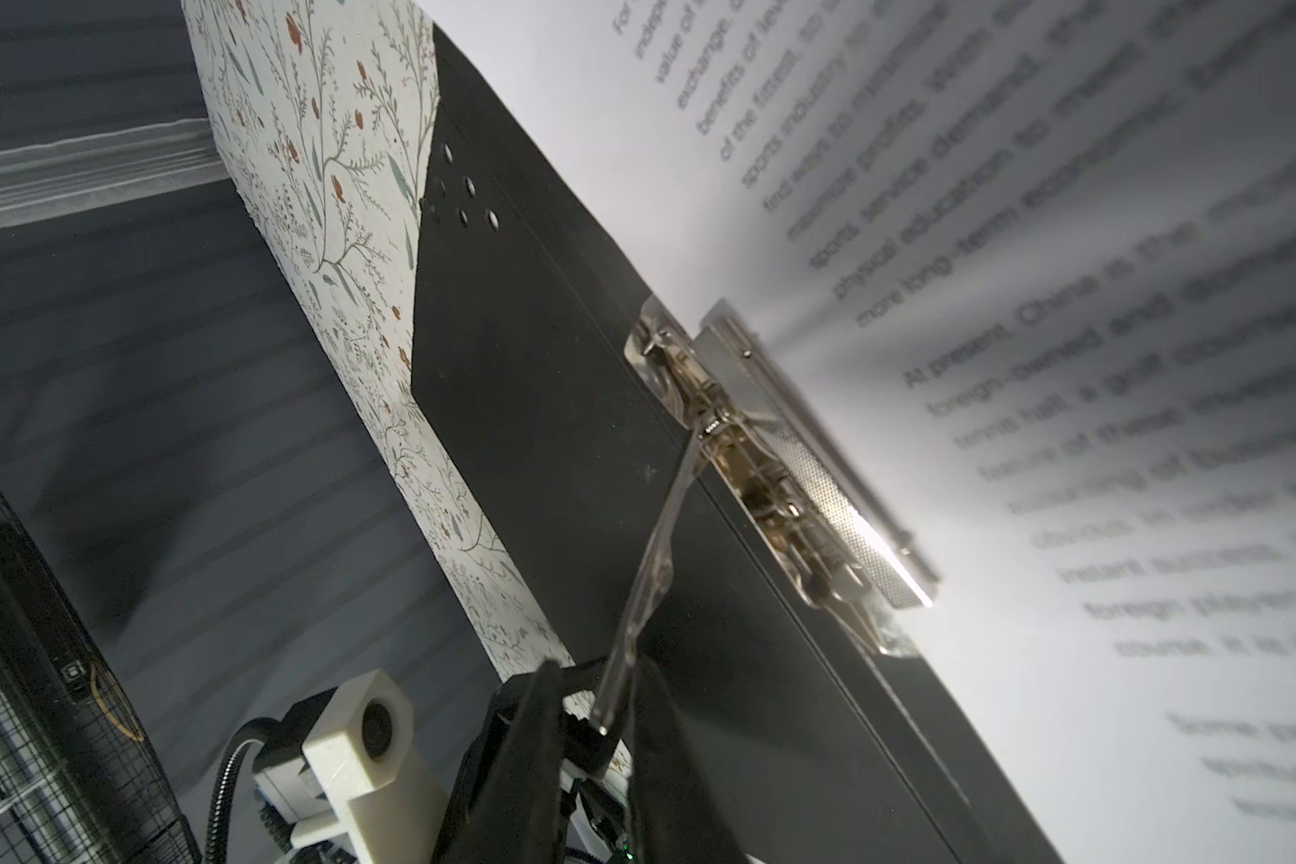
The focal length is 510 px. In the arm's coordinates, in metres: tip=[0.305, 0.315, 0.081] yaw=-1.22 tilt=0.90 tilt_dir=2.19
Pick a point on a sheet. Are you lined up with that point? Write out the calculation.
Sheet: pixel (997, 171)
Where the gripper would land, going straight down: (786, 509)
Error right in the picture ≈ 0.011 m
Error up in the picture ≈ 0.077 m
Picture right, in the arm's axes = (cos(yaw), sin(yaw)) = (cos(-1.22), sin(-1.22)) = (0.344, -0.939)
Picture up, in the arm's axes = (-sin(yaw), cos(yaw)) = (0.939, 0.344)
Move = error right · picture right + error up · picture up = 0.011 · (0.344, -0.939) + 0.077 · (0.939, 0.344) = (0.076, 0.016) m
New position = tip + move = (0.305, 0.315) + (0.076, 0.016) = (0.381, 0.331) m
Distance to move = √(0.076² + 0.016²) = 0.078 m
Lined up (within 0.02 m)? 0.078 ≥ 0.02, so no
